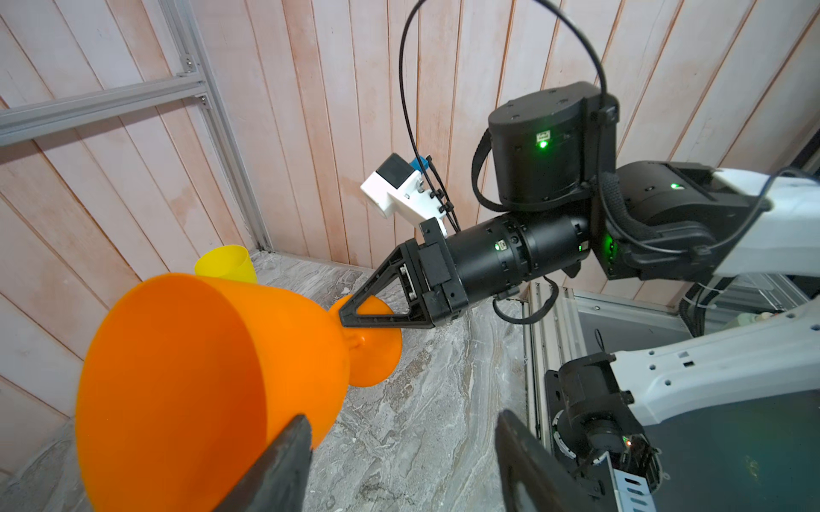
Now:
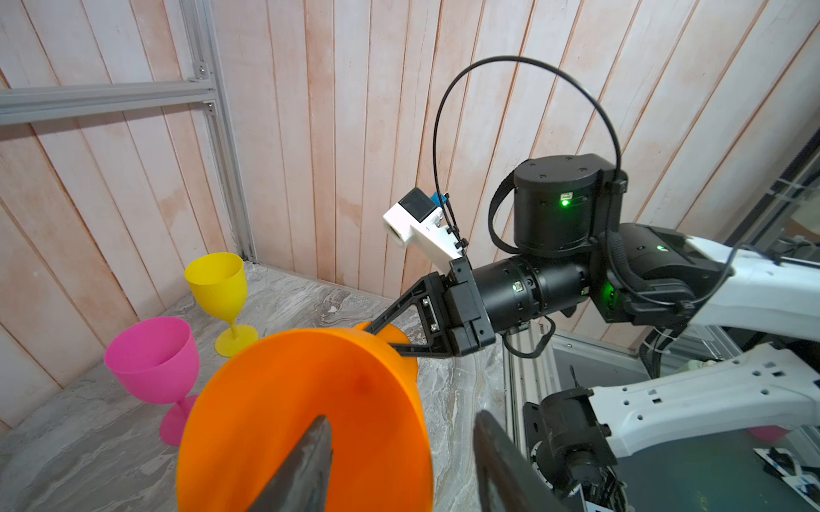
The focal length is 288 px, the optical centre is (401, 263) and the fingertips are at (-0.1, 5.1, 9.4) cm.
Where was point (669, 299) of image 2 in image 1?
[680, 246]
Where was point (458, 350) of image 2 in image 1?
[430, 316]
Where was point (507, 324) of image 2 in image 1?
[495, 287]
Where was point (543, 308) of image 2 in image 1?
[534, 268]
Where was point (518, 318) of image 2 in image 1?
[505, 281]
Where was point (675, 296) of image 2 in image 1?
[688, 241]
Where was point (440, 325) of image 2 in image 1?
[417, 293]
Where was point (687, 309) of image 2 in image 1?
[702, 256]
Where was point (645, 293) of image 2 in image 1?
[650, 241]
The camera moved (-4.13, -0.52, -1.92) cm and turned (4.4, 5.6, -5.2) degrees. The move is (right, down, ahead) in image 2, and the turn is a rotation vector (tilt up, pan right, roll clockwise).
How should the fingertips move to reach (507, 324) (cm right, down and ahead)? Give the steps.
Match in image 1: (495, 287)
Lens distortion: small
Without the rotation = (495, 287) rotated by (-4.4, -5.6, 5.2) degrees = (462, 316)
Parallax in x = 462 - 507 = -45 px
Pixels from centre = 462 - 401 = 61 px
Depth = (focal length × move right - pixels from centre × move ahead) / parallax = (288 × (-4.13) - 61 × (-1.92)) / (-45) = (-1189.44 - (-117.12)) / (-45) = -1072.32 / (-45) = 23.8 cm
Right of the camera ≈ 8.8 cm
Down from the camera ≈ 4.7 cm
Offset = (right, down, depth) - fingertips = (8.8, 4.7, 23.8) - (-0.1, 5.1, 9.4) = (8.9, -0.4, 14.4) cm
Between the fingers? no
